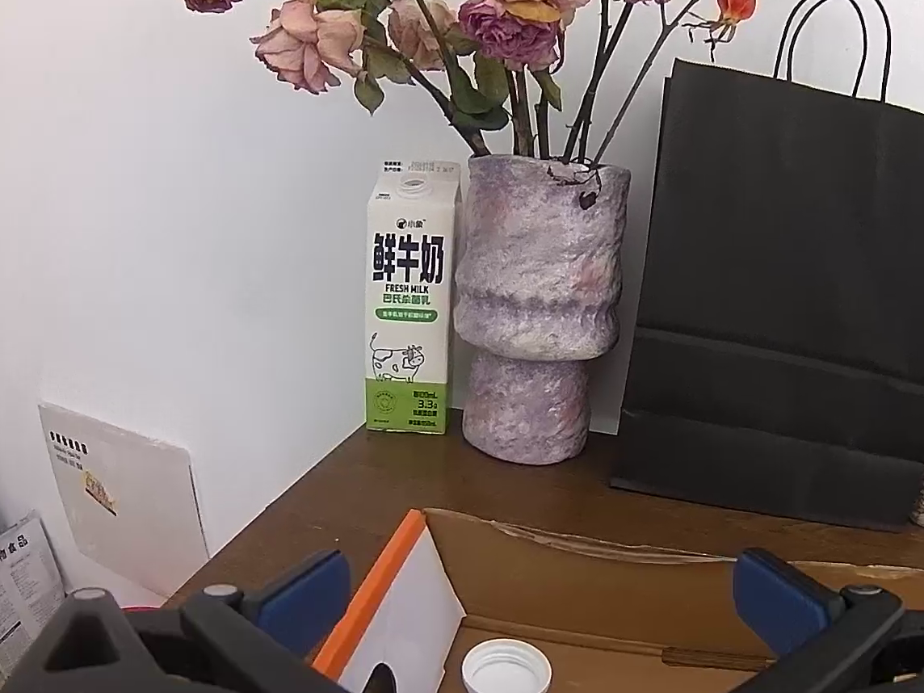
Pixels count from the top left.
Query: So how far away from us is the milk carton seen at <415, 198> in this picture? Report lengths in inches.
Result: about 18.0 inches
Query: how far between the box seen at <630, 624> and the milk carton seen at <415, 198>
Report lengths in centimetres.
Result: about 35.5 centimetres
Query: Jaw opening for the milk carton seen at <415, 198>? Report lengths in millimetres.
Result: about 72 millimetres
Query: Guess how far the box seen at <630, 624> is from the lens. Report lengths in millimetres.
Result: about 299 millimetres
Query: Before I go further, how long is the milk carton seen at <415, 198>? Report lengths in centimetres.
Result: about 23.3 centimetres
